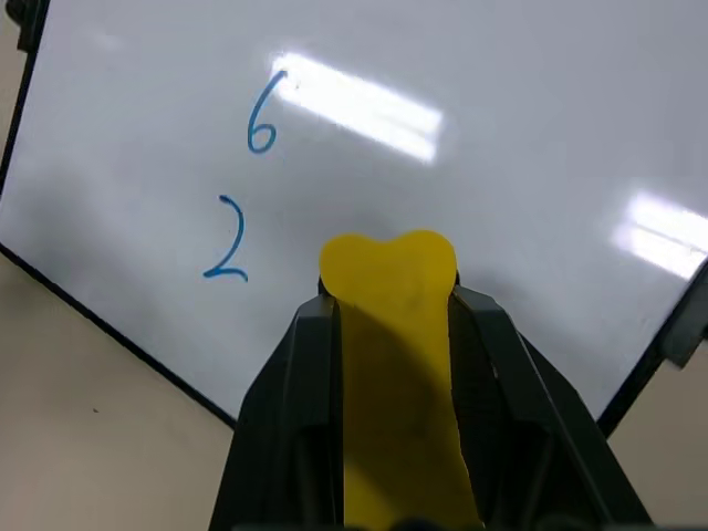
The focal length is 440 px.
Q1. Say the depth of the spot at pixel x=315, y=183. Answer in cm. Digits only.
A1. 16.4

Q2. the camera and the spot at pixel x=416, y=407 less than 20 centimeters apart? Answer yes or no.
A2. yes

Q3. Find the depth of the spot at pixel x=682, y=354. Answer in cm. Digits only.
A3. 12.7

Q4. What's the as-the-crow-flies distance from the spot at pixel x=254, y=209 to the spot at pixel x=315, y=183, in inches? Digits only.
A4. 1.1

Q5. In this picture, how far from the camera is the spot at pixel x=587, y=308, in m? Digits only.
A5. 0.134

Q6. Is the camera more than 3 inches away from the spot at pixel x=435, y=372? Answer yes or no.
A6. yes

